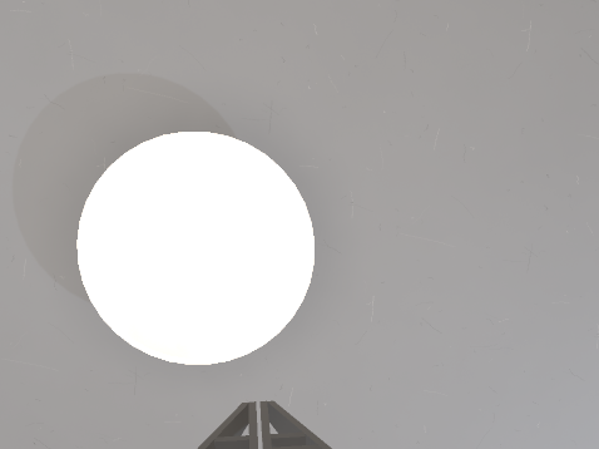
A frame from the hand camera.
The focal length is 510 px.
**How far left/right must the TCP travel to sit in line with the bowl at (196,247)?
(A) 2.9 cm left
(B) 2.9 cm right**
(A)

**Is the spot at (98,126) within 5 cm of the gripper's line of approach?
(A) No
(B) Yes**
(A)

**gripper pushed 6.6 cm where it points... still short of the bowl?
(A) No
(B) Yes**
(B)

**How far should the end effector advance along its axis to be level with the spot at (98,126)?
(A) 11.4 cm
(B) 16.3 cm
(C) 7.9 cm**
(B)

